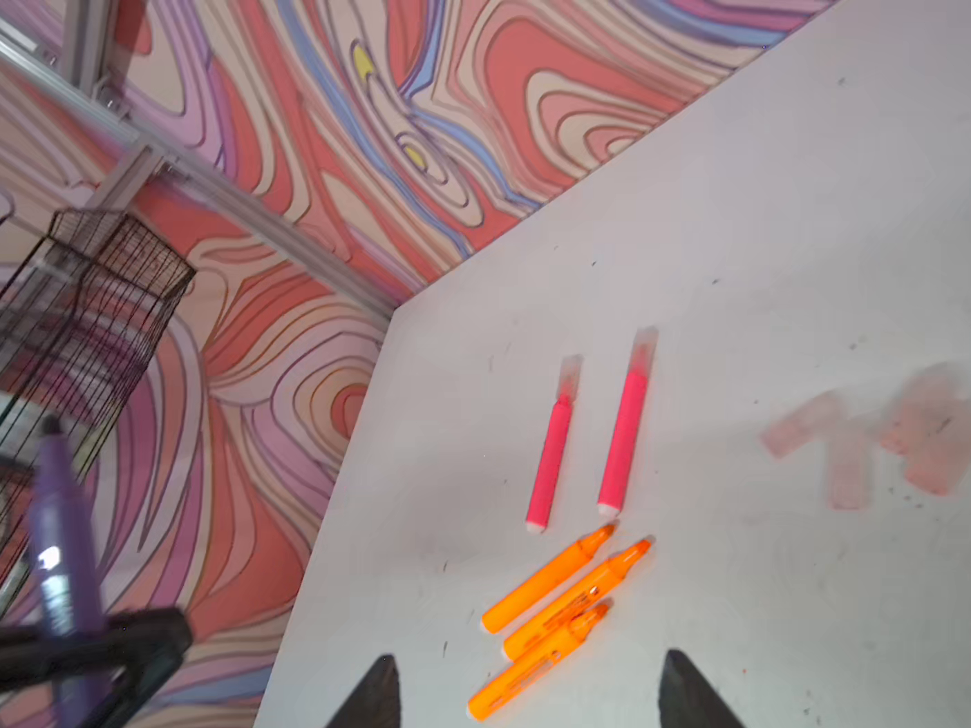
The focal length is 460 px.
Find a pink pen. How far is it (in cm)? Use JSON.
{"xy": [643, 347], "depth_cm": 35.0}
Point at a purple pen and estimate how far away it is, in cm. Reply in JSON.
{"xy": [62, 554], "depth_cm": 14.7}
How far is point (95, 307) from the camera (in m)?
0.55
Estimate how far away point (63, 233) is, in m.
0.52
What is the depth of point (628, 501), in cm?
30.6
